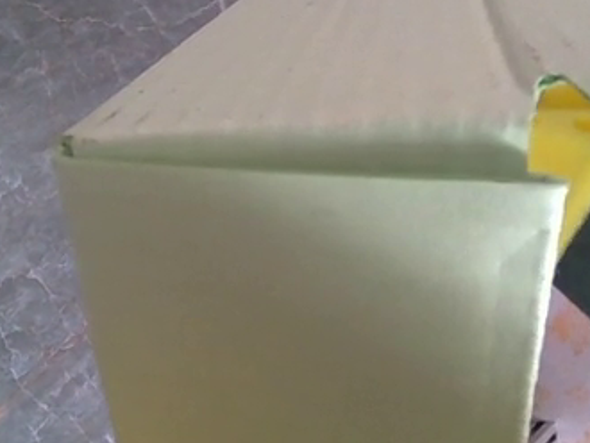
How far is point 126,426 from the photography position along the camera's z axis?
0.067m

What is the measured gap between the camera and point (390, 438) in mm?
61

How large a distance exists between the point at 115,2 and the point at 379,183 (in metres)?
0.312

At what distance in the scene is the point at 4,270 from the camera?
0.278 m

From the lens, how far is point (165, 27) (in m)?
0.357

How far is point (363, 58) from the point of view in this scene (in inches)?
2.65

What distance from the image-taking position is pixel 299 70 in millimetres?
67

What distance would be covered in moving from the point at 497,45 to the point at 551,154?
0.330 feet

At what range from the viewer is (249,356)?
2.38 inches

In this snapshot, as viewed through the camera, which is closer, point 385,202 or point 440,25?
point 385,202

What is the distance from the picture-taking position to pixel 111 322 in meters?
0.063

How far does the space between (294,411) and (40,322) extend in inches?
9.82

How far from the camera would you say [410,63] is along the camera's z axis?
6.4 cm

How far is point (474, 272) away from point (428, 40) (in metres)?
0.028

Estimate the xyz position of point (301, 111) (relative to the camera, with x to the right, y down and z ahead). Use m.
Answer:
(0.001, -0.009, 0.056)

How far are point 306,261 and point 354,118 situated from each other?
0.012 meters

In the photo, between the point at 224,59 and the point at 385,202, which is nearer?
the point at 385,202

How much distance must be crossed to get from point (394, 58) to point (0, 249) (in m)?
0.247

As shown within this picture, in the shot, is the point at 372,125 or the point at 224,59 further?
the point at 224,59

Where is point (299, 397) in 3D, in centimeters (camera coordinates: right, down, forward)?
(0.0, 1.5, 6.1)

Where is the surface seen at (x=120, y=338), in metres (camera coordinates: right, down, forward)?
(-0.016, 0.011, 0.063)
